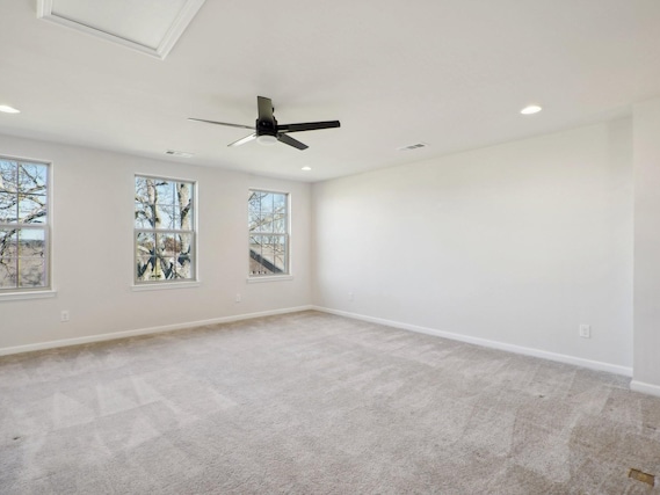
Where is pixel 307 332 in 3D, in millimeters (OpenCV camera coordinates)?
(-321, 1208, 5004)

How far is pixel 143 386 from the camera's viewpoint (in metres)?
3.05

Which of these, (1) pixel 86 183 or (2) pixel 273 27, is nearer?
(2) pixel 273 27

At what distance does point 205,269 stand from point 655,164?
5345 mm

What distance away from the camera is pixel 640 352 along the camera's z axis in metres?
3.08

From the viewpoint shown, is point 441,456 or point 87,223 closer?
point 441,456

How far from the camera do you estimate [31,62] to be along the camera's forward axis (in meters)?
2.34

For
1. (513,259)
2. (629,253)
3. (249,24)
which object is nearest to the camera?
(249,24)

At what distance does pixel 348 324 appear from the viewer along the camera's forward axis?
5554 mm

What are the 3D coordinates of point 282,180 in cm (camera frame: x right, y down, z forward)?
(-88, -123, 639)

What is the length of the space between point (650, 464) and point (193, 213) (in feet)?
17.8

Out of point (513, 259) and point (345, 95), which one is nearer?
point (345, 95)

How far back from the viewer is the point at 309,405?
2740 mm

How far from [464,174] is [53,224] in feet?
16.9

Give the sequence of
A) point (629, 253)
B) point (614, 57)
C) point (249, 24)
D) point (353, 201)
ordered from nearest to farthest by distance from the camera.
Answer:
point (249, 24)
point (614, 57)
point (629, 253)
point (353, 201)

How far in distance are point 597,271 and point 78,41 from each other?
4725 millimetres

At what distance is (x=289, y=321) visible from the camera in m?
5.65

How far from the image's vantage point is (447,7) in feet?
6.08

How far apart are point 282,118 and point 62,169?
2.96m

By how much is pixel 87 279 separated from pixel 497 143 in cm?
535

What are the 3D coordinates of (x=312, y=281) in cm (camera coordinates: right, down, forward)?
(-35, 65, 682)

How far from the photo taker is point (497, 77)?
8.55 ft

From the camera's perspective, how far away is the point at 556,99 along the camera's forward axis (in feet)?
9.82
